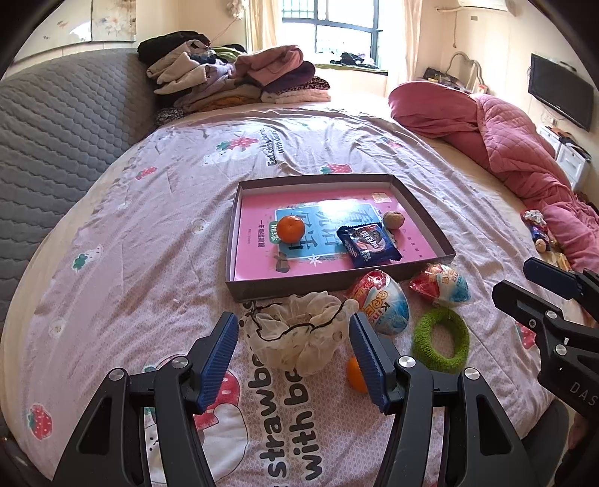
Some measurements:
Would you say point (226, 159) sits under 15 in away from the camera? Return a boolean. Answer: false
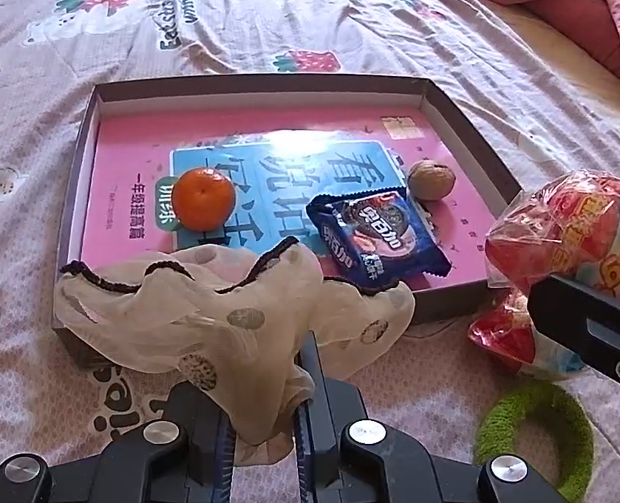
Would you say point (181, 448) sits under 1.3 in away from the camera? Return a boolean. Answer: false
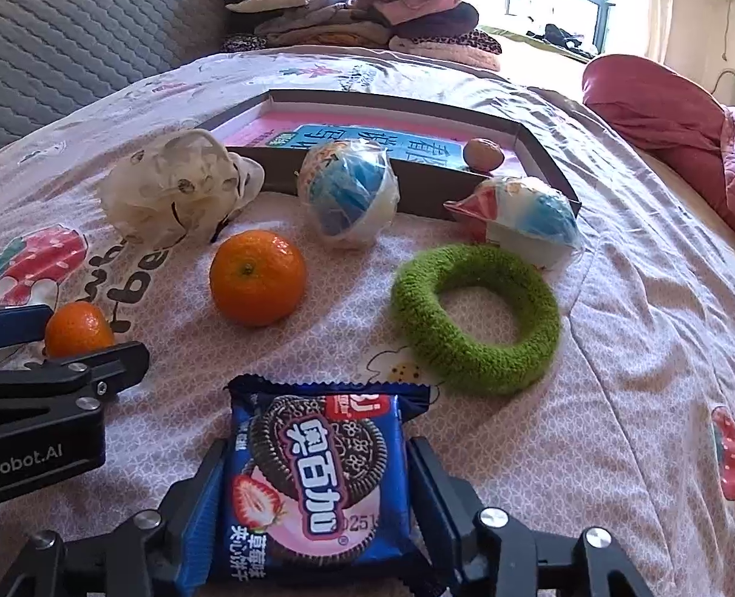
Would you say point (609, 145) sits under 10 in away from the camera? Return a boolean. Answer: false
